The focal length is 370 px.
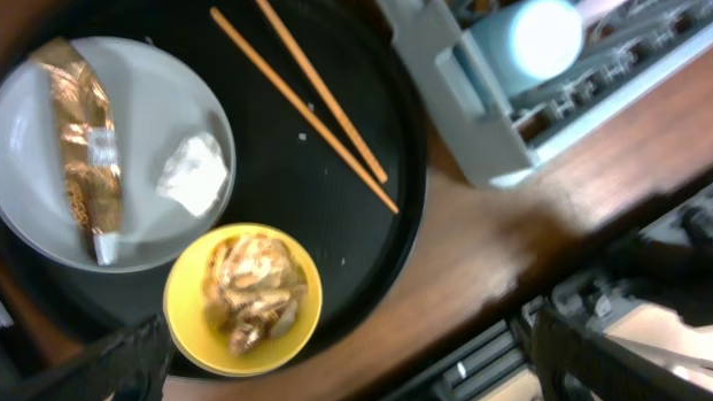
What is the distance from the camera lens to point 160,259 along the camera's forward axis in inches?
12.44

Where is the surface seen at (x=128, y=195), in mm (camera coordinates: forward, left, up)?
(318, 197, 4)

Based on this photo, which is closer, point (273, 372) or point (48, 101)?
point (48, 101)

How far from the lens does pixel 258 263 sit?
0.32m

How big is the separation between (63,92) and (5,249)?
0.448 feet

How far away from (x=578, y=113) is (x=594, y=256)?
0.15m

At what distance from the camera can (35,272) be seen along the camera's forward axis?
30.3cm

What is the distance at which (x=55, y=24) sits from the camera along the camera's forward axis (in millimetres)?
290

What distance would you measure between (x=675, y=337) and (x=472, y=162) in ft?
1.06

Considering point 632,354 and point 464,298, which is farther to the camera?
point 464,298

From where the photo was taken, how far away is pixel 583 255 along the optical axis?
400 millimetres

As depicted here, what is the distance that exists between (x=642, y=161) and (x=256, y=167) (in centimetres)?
40.9

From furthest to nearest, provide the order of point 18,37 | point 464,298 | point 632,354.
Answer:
point 464,298, point 18,37, point 632,354

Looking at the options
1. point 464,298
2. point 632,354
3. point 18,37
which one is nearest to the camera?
point 632,354

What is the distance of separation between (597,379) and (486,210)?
319 mm

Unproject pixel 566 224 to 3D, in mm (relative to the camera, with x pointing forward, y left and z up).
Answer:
(394, -222, -26)

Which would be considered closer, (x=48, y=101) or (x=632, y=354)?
(x=632, y=354)

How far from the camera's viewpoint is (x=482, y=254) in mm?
380

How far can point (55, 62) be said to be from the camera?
0.27 meters

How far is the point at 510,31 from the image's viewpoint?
26.2 centimetres

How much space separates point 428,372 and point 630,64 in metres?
0.38

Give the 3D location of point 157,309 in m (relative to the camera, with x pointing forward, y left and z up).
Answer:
(0.329, 0.177, -0.097)

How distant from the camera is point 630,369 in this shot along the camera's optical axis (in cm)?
6.4
